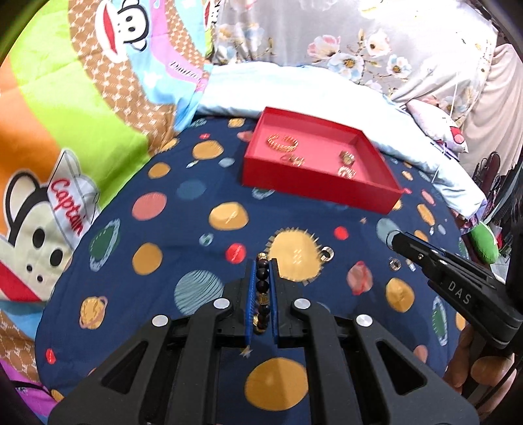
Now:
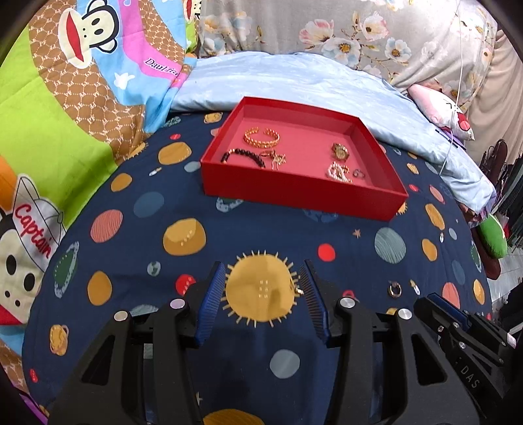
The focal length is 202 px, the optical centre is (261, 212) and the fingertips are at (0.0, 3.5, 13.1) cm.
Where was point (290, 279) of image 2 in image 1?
[317, 249]
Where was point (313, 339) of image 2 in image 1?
[337, 298]
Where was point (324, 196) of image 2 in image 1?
[337, 190]
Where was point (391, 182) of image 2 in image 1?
[389, 182]
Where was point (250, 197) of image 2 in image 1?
[280, 188]
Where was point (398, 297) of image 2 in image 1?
[397, 270]
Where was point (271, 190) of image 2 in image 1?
[298, 183]
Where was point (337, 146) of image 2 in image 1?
[344, 154]
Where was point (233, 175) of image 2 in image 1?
[268, 169]
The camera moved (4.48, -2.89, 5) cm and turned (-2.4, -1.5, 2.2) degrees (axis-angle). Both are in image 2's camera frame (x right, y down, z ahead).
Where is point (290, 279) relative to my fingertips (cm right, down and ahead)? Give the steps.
Match in image 1: (317, 249)
Lens distortion: small
Corrected for the turn = (317, 249) rotated by (2.4, 1.5, -2.2) degrees = (324, 238)
Shift in y = 238 - 279 = -41 px
Pixels from centre = 238 - 212 = 26 px
Depth = (focal length × move down - pixels from centre × move ahead) / shift = (202 × (-2.89) - 26 × 5) / (-41) = (-583.78 - 130) / (-41) = -713.78 / (-41) = 17.4 cm
Right of the camera ≈ 2.6 cm
Down from the camera ≈ 6.0 cm
Offset = (right, down, depth) - fingertips = (2.6, 6.0, 17.4) - (0.0, 3.5, 13.1) = (2.6, 2.5, 4.3) cm
Would the fingertips close on that exact spot? no
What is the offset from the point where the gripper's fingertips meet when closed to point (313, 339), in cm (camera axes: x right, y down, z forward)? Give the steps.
Match in image 1: (337, 298)
Lens distortion: too large to triangulate
Estimated depth ≈ 14.0 cm
Right of the camera ≈ 4.3 cm
Down from the camera ≈ 10.6 cm
Offset = (right, down, depth) - fingertips = (4.3, 10.6, 14.0) - (0.0, 3.5, 13.1) = (4.3, 7.1, 0.9) cm
Would the fingertips close on that exact spot? no
